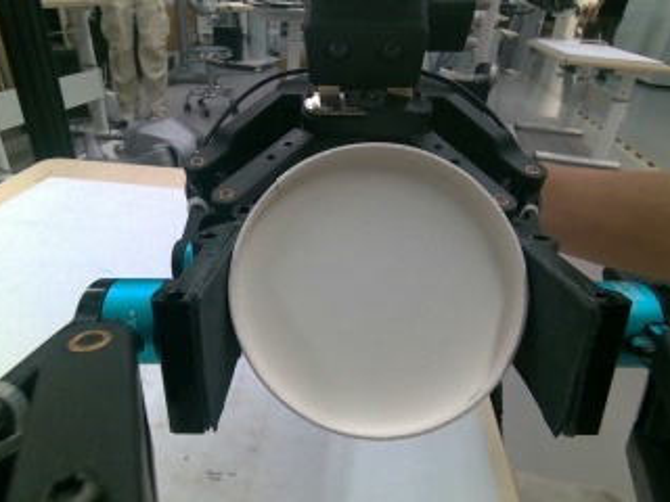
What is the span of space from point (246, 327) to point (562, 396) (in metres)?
0.05

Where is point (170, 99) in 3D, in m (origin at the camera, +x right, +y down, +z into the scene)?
(-1.223, -1.128, 3.349)

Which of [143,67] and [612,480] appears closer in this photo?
[612,480]

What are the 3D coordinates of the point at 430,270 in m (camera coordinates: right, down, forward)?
(0.017, 0.004, 0.081)

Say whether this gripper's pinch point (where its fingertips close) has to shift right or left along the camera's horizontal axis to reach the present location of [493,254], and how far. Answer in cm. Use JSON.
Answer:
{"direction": "right", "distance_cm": 2.0}

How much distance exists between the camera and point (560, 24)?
12.313 feet

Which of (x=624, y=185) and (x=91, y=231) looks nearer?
(x=624, y=185)

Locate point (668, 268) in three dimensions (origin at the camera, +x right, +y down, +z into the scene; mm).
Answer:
(230, 12, 313)

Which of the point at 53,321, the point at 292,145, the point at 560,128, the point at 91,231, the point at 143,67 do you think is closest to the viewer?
the point at 292,145

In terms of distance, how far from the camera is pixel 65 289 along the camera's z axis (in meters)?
0.39

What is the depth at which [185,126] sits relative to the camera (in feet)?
6.63

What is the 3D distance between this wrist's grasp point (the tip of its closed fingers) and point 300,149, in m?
0.07

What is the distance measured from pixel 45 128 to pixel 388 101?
54.30 inches

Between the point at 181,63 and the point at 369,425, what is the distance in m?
4.42

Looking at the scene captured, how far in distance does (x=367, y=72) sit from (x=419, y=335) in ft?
0.37

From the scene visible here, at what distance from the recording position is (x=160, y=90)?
278.5 centimetres

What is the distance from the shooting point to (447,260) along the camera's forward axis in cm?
8.2

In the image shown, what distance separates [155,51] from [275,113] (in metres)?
2.88

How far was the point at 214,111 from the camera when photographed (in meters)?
3.15

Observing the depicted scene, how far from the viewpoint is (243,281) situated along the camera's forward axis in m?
0.08

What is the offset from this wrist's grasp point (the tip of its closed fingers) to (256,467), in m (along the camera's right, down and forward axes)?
(-0.054, 0.118, 0.149)

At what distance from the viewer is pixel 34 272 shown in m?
0.41

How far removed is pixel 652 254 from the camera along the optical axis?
308 millimetres

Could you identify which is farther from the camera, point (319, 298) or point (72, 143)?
point (72, 143)

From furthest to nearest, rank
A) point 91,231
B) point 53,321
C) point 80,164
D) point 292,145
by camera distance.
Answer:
point 80,164
point 91,231
point 53,321
point 292,145

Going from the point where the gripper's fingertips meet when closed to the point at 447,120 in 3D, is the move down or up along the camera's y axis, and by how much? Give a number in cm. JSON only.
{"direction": "up", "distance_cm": 5.6}

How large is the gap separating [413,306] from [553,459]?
3.562 ft
